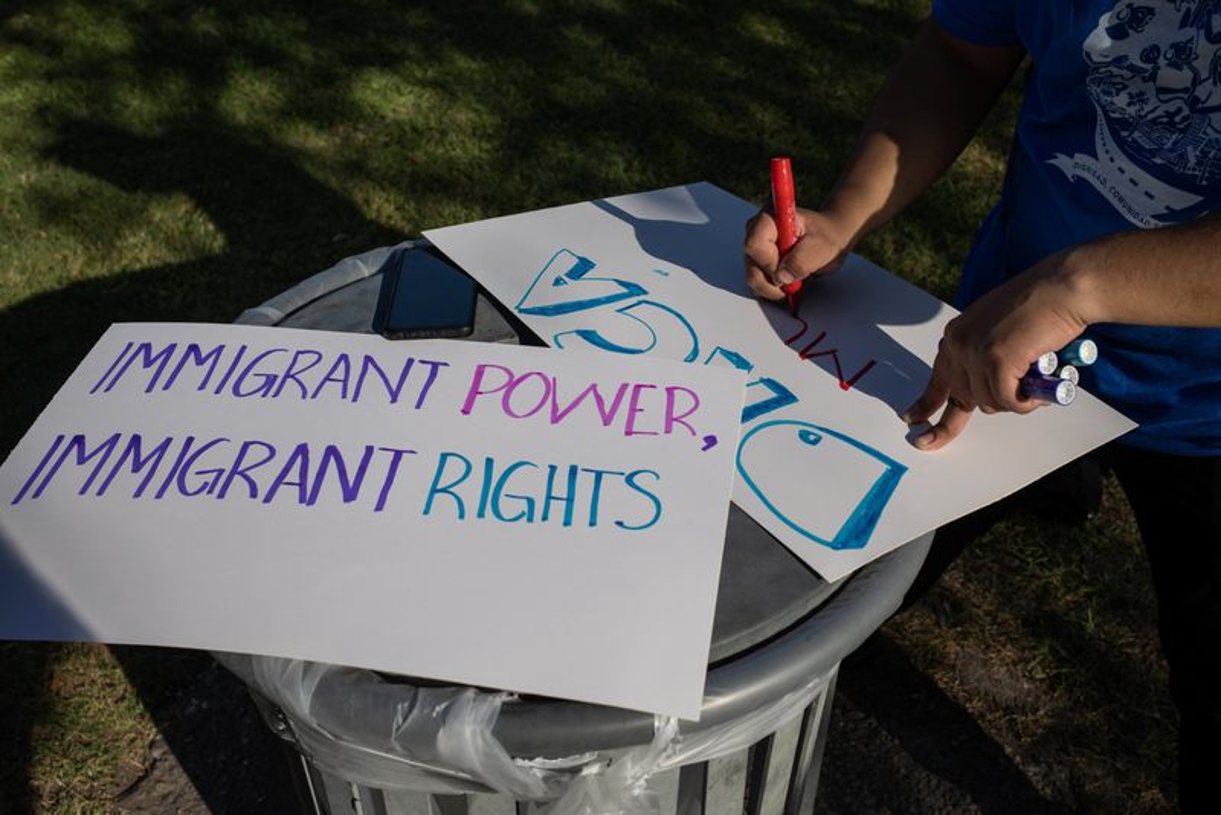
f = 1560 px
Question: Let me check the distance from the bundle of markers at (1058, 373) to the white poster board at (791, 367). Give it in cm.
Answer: 21.2

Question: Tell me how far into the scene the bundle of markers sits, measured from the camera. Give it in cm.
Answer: 109.4

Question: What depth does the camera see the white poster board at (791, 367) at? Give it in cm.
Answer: 121.5

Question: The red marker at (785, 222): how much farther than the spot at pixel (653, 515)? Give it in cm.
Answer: 18.7

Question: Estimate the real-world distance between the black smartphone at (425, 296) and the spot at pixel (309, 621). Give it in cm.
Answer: 35.2

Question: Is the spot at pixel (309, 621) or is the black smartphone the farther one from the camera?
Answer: black smartphone

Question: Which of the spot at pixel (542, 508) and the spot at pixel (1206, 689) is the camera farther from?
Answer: spot at pixel (1206, 689)

